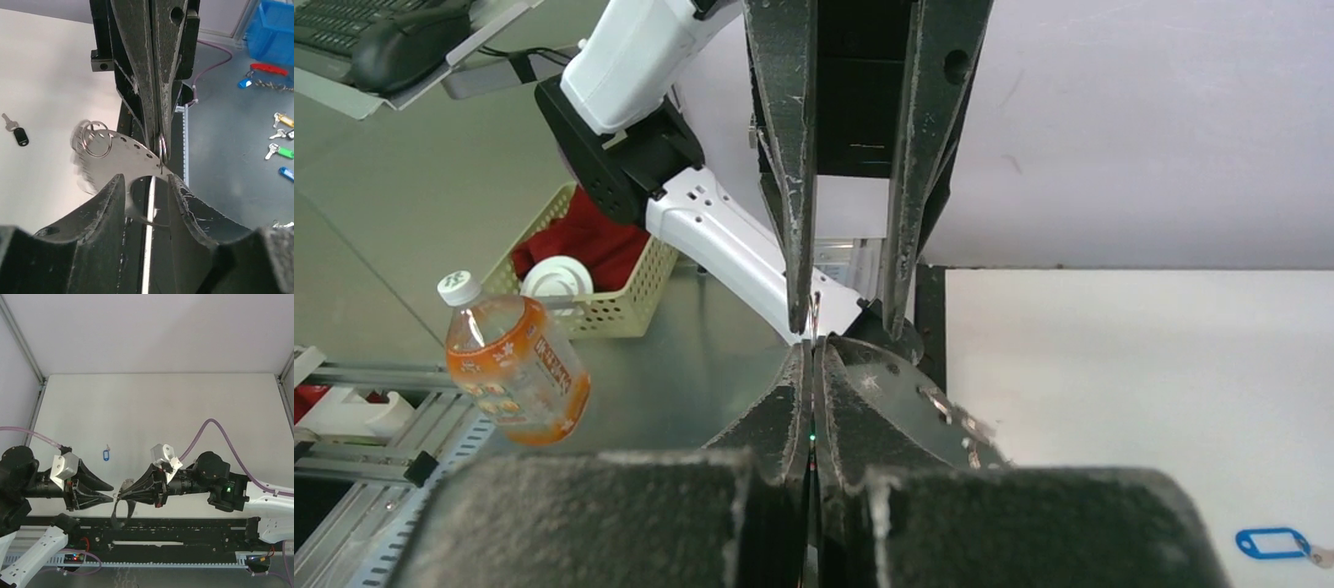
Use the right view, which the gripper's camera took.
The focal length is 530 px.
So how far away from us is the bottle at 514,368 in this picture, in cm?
48.5cm

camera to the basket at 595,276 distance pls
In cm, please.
71.6cm

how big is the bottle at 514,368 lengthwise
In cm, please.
19.5cm

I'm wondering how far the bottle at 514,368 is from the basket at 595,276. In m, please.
0.250m

